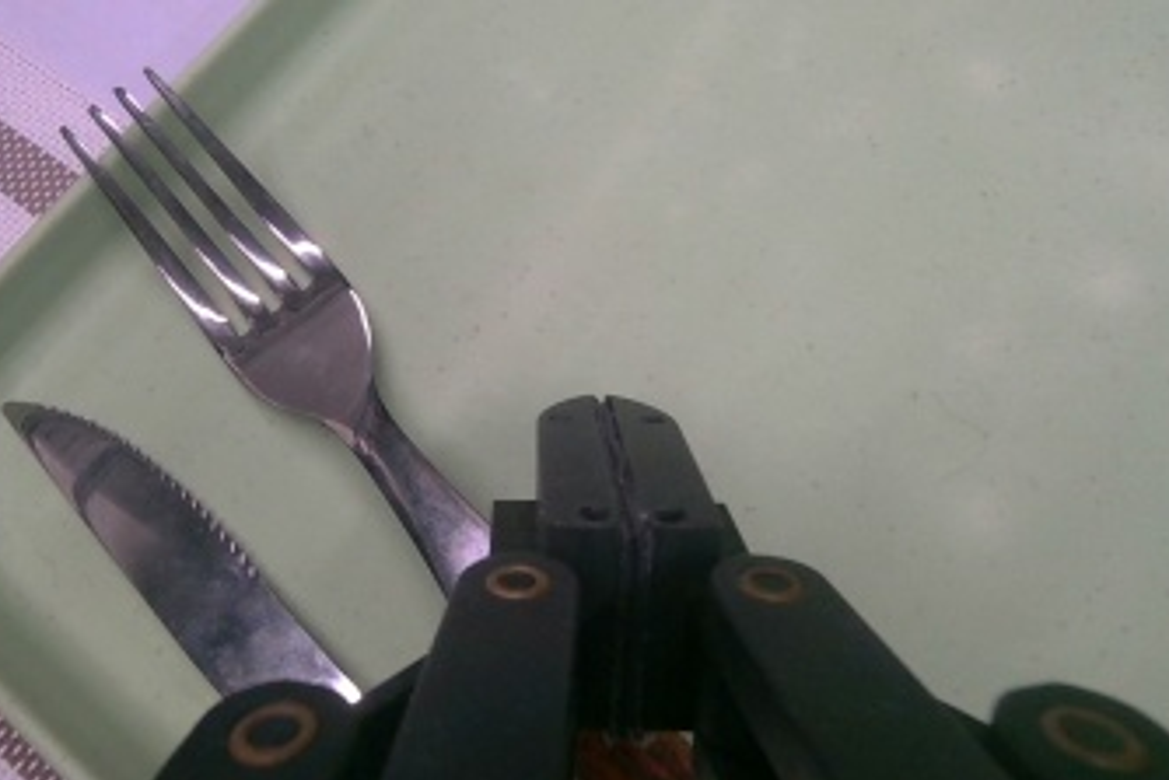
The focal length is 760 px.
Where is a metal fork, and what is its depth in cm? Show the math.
Position in the image: (292, 344)
Endpoints: (240, 374), (349, 286)
Size in pixels = sqrt((349 - 240)^2 + (374 - 286)^2) = 140 px
Physical size ≈ 2.3 cm
Distance from the camera = focal length * physical size / size in pixels = 760 * 2.3 / 140 = 12.5 cm
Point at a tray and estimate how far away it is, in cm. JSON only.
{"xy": [845, 225], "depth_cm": 12.8}
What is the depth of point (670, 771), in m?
0.09
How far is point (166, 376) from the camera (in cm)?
12.9
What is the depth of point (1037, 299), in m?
0.12
